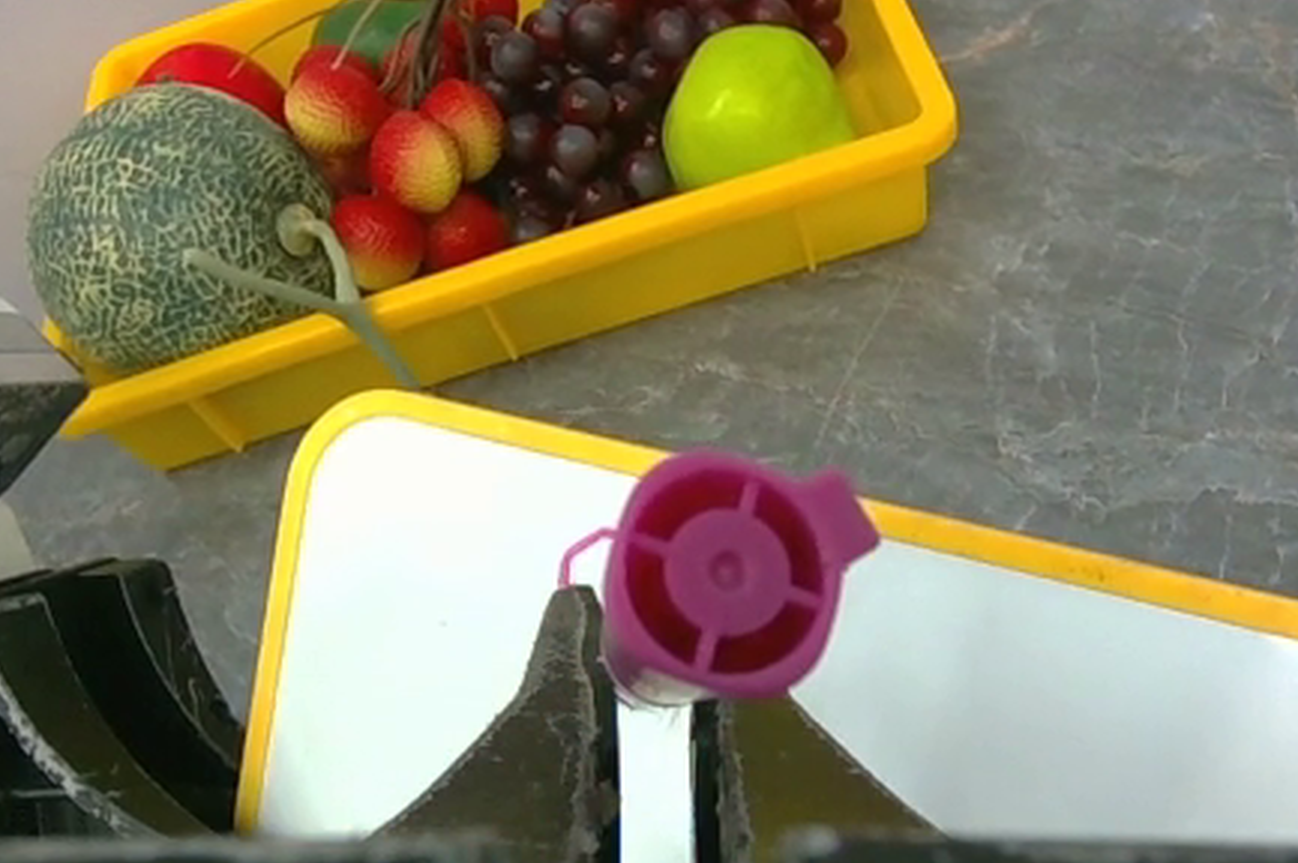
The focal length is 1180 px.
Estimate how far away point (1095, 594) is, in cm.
18.6
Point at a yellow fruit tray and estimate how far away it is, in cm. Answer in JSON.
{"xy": [798, 214], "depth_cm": 43.4}
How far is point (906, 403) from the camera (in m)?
0.429
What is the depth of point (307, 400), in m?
0.477
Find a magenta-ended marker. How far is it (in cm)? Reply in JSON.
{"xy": [732, 549], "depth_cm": 8.1}
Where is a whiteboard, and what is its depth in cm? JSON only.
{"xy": [1026, 705], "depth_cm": 19.0}
